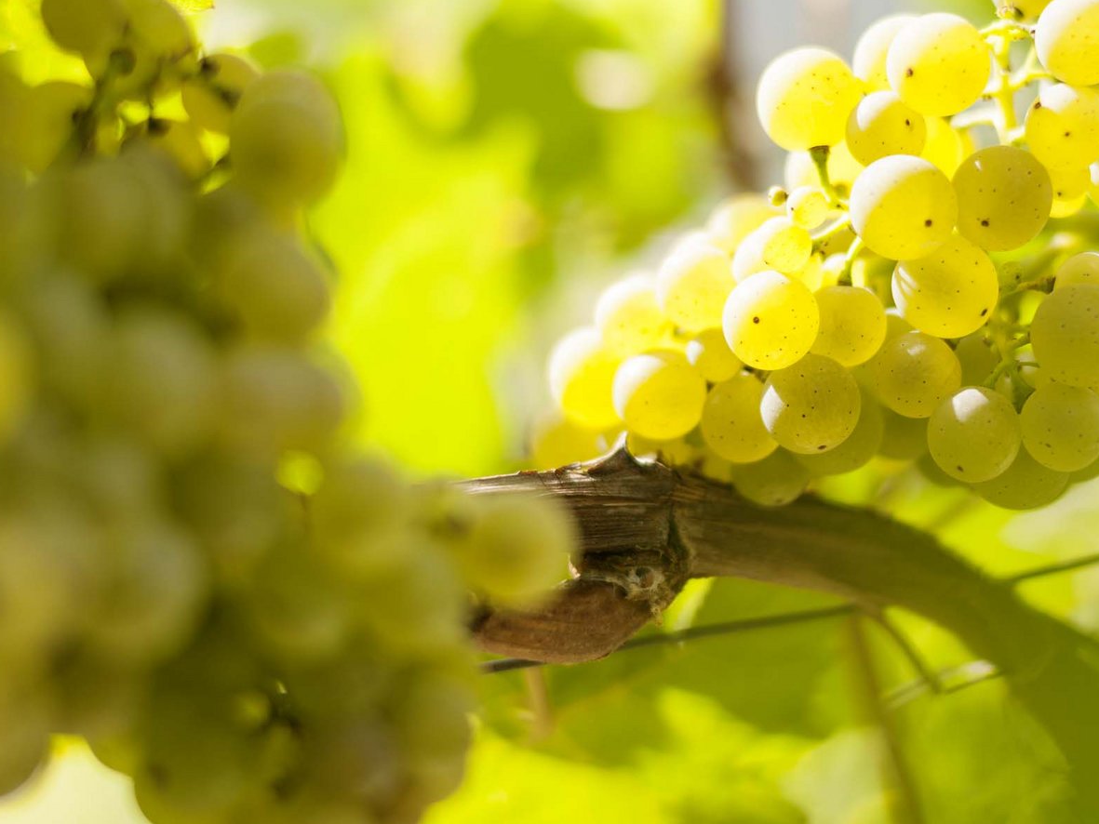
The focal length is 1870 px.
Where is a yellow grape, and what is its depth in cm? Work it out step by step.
Location: (903, 206)
Endpoints: (855, 186), (953, 228)
Size in the image = √((953 - 855)² + (228 - 186)²) = 107 px
Physical size ≈ 1.5 cm
Depth = focal length × physical size / size in the image = 1870 × 1.5 / 107 = 26.2 cm
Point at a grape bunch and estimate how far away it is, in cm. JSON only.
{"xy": [903, 261], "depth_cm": 27.1}
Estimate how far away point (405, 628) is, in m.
0.206
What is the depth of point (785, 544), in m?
0.282
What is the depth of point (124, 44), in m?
0.236
